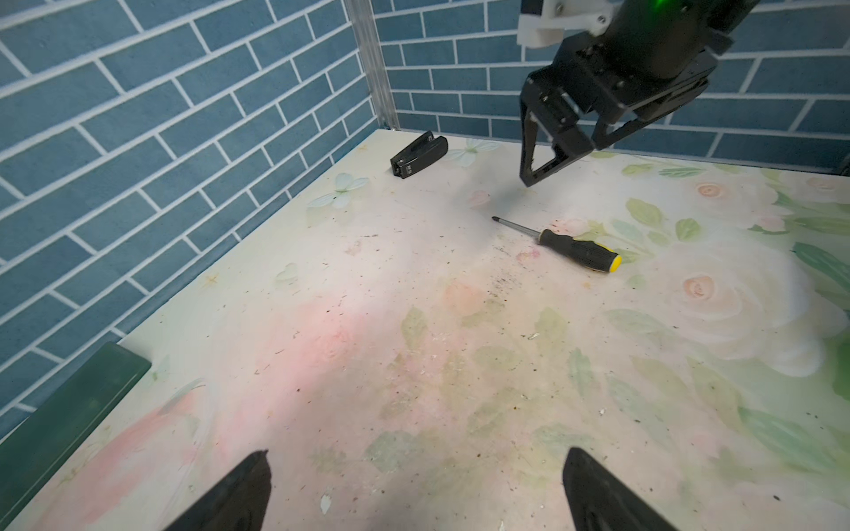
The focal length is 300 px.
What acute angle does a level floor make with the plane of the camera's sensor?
Approx. 45 deg.
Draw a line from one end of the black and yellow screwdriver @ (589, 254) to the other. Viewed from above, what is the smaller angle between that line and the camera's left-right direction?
Approx. 40 deg.
